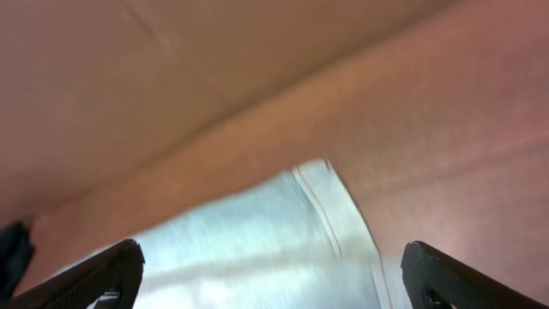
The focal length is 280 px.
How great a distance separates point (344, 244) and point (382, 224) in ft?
0.12

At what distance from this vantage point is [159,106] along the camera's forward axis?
1.119 feet

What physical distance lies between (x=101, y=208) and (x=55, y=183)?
7.7 centimetres

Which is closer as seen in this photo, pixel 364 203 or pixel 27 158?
pixel 364 203

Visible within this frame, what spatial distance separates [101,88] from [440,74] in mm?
353

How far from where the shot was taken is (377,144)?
0.27 metres

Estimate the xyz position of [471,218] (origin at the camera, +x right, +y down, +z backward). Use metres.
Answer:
(0.150, 0.049, -0.208)

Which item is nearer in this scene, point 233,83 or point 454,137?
point 454,137

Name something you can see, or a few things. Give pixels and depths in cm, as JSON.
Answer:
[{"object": "denim hem", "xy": [256, 249], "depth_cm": 28.6}]

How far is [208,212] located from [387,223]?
0.21m

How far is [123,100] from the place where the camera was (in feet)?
1.05

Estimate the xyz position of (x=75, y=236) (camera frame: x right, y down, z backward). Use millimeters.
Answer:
(-328, 139, -461)

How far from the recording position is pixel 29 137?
13.35 inches

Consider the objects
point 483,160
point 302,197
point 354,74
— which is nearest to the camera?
point 483,160

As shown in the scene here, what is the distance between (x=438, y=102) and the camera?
0.26m

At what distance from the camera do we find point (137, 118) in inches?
13.77

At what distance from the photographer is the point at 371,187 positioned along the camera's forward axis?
0.838 ft

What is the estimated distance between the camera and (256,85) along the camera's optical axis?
346 millimetres
